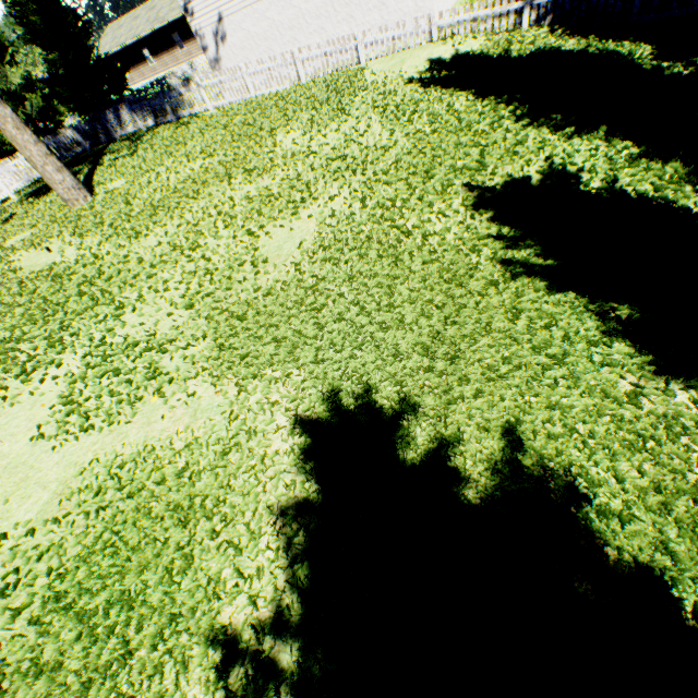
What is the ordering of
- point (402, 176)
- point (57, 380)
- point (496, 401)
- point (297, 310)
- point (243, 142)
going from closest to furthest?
1. point (496, 401)
2. point (297, 310)
3. point (57, 380)
4. point (402, 176)
5. point (243, 142)

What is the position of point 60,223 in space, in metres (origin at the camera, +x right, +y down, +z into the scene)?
(-8.90, -3.89, 10.77)

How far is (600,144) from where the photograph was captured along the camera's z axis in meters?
5.93

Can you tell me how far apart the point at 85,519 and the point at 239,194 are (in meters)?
6.75

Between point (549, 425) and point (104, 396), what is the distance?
529 cm

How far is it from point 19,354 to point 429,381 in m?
6.78

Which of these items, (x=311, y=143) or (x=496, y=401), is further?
(x=311, y=143)

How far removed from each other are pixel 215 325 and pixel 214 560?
9.83ft

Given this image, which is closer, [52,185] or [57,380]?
[57,380]

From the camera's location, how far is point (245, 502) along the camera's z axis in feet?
10.5

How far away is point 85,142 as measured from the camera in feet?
68.0

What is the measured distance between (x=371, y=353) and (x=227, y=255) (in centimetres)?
366

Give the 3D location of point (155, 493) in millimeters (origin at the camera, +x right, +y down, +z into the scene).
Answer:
(-1979, 1478, 3568)

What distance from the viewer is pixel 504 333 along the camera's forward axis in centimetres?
385

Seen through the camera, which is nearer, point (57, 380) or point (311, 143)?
point (57, 380)

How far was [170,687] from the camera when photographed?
2.54m

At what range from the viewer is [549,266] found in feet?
14.4

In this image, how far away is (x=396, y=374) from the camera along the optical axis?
12.2 feet

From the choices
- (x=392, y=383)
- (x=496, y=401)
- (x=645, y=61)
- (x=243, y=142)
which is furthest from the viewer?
(x=243, y=142)

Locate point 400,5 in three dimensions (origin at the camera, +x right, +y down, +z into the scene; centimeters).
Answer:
(186, -1230, 1252)

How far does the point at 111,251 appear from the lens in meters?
7.77

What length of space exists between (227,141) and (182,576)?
12.1 m

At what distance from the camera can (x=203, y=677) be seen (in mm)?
2545
